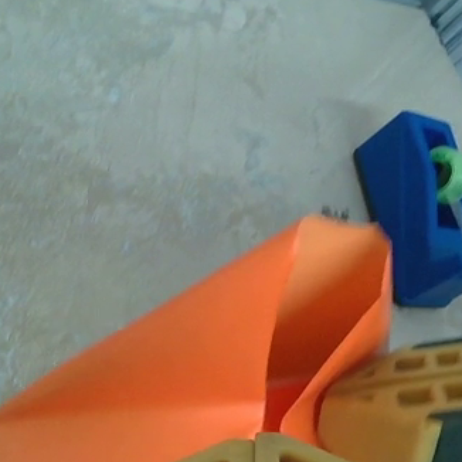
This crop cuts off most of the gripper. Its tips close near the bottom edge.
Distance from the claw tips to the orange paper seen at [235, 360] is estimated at 4 centimetres.
